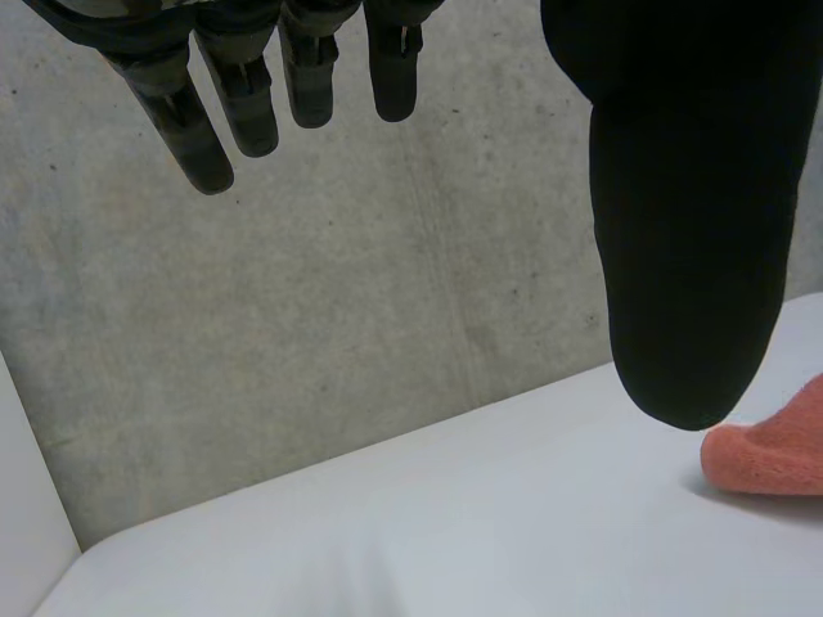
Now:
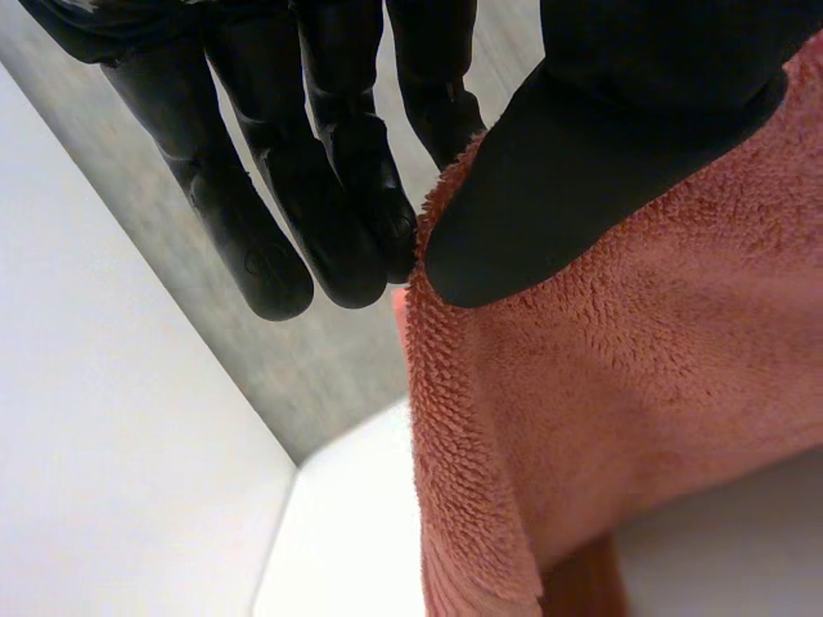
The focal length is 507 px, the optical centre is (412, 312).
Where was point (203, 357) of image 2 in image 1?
[1, 394]
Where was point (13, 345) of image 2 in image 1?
out of view
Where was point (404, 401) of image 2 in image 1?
[233, 494]
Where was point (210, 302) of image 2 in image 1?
[36, 331]
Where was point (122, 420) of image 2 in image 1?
out of view
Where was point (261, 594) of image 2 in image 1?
out of view
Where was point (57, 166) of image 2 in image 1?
out of view
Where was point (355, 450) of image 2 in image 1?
[155, 543]
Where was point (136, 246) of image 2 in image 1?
out of view
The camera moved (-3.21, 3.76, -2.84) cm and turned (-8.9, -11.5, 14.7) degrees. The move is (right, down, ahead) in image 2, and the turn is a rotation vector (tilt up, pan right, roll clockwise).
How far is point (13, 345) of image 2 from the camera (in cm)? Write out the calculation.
Match in image 1: out of view, so can't triangulate
Depth ~ 44.2 cm
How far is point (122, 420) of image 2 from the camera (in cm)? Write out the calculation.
Match in image 1: out of view, so can't triangulate
Depth ~ 50.7 cm
